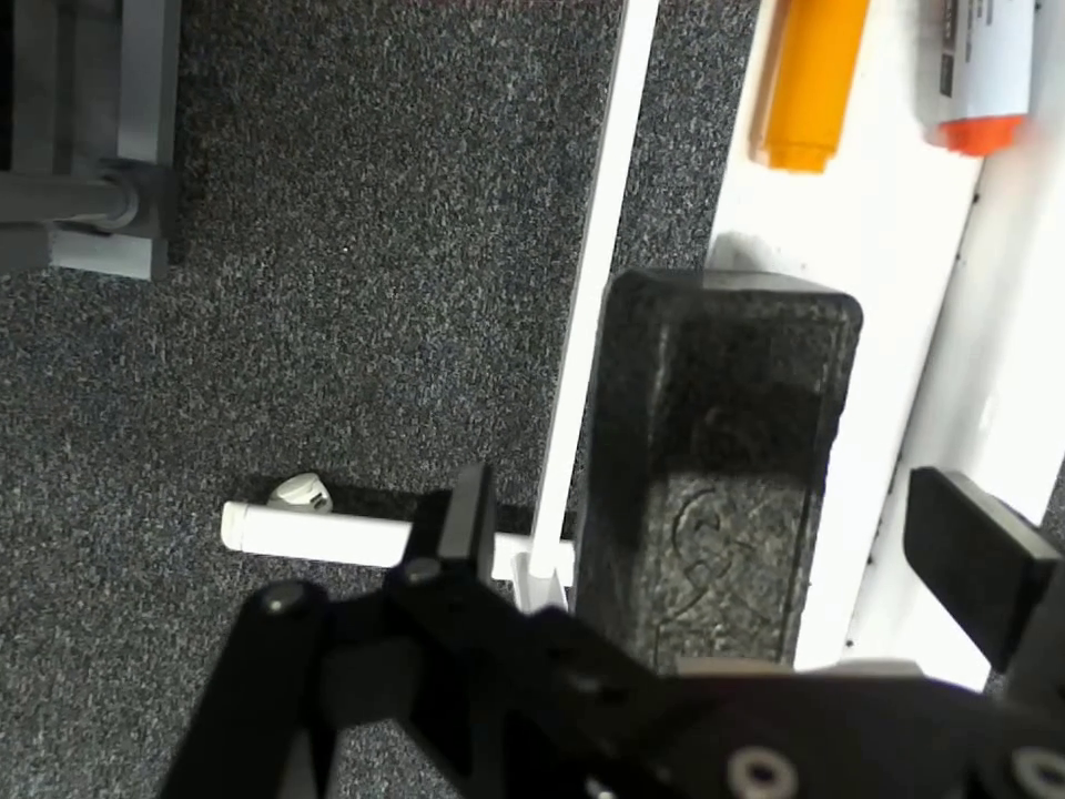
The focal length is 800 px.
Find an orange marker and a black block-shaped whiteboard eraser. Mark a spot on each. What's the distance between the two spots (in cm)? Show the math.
Orange marker: pixel (814, 82), depth ≈ 17.9 cm
Black block-shaped whiteboard eraser: pixel (726, 444), depth ≈ 16.9 cm
Offset across the image ≈ 8.3 cm
Depth offset = 17.9 - 16.9 = 1.0 cm
Total distance = √(offset across the image² + depth offset²) = √(8.3² + 1.0²) = 8.4 cm
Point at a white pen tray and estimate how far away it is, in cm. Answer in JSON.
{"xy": [886, 290], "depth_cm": 20.6}
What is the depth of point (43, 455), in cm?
93.2
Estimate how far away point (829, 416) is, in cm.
17.3
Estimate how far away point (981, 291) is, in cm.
20.0
